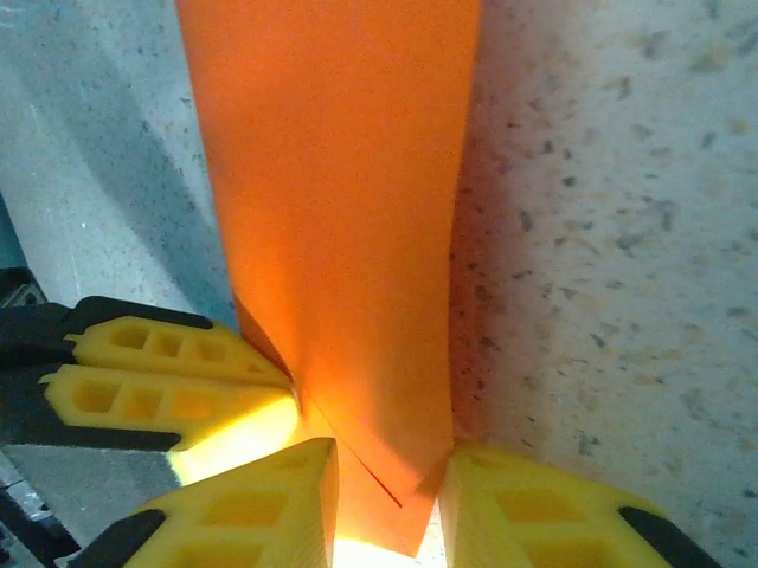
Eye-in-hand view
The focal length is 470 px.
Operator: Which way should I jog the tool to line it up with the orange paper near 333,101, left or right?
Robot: left
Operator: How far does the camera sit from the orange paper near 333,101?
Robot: around 9.1 centimeters
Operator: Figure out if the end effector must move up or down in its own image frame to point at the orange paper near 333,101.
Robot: up
